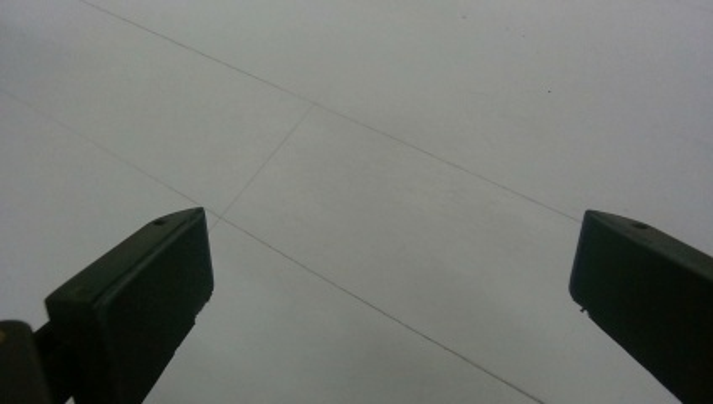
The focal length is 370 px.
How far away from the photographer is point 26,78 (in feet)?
0.81

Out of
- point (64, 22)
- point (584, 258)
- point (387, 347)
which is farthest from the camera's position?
point (64, 22)

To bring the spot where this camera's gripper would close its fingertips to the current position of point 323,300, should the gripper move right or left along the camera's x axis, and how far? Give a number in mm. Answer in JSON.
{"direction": "left", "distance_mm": 24}

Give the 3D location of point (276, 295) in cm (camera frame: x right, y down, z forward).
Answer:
(-3.9, 4.6, 17.9)

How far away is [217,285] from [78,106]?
16.2 cm

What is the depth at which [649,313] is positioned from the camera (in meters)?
0.07

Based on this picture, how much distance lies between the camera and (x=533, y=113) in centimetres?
22.9

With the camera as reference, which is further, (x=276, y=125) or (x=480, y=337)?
(x=276, y=125)

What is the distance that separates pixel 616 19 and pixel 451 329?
26.6 cm

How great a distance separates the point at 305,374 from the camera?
162 mm

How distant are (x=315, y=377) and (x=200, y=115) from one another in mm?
170

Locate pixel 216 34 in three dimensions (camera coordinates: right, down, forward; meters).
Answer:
(-0.103, -0.123, 0.267)

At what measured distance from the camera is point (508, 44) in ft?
0.85

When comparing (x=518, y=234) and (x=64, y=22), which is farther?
(x=64, y=22)

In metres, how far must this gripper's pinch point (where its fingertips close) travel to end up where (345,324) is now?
0.08

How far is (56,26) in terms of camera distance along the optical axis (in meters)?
0.27

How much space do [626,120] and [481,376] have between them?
7.19 inches

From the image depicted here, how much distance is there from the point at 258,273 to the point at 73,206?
0.12 metres

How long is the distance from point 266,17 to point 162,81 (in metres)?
0.09

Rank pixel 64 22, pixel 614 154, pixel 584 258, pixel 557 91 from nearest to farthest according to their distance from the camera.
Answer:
pixel 584 258, pixel 614 154, pixel 557 91, pixel 64 22

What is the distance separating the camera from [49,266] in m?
0.19

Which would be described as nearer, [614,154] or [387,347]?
[387,347]

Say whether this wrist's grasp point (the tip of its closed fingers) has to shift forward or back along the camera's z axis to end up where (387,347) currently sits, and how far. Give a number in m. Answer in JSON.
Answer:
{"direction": "forward", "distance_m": 0.055}

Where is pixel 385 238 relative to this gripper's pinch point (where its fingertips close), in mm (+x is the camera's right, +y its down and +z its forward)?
(7, 13, 79)

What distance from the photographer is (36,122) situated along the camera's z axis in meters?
0.23

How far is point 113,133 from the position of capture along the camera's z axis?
0.739ft

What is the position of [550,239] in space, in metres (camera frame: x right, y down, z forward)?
(0.102, 0.020, 0.190)
